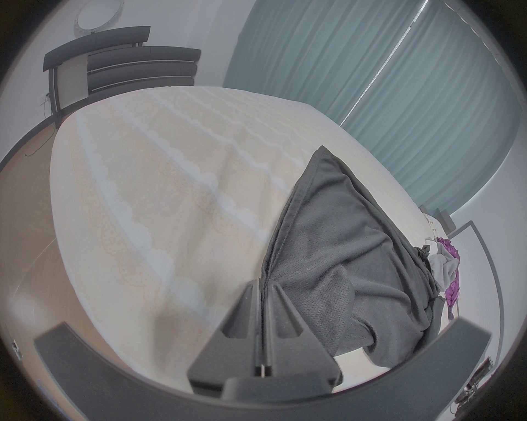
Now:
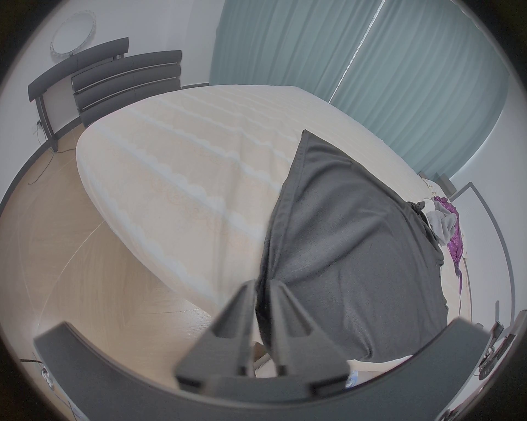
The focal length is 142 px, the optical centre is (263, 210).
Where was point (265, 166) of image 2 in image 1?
[253, 201]
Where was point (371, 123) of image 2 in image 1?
[379, 151]
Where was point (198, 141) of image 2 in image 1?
[170, 151]
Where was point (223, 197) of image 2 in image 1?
[177, 251]
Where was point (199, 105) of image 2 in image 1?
[193, 105]
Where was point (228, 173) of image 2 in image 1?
[194, 208]
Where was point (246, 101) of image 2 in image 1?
[251, 109]
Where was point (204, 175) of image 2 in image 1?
[159, 207]
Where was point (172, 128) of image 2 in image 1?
[146, 129]
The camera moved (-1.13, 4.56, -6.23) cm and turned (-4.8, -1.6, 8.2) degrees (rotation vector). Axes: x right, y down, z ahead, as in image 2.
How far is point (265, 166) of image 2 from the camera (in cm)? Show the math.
In image 1: (253, 201)
Lens distortion: small
Corrected for the turn = (253, 201) rotated by (4.8, 1.6, -8.2) degrees = (255, 190)
Shift in y = 190 − 166 = 24 px
Pixels from centre = 190 − 210 = -20 px
Depth = (focal length × move down − pixels from centre × move ahead) / shift = (142 × 4.56 − (-20) × (-6.23)) / 24 = (647.52 − 124.6) / 24 = 522.92 / 24 = 21.8 cm
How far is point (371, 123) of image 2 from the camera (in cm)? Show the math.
In image 1: (379, 151)
Lens distortion: too large to triangulate
Depth by eye ≈ 109.1 cm
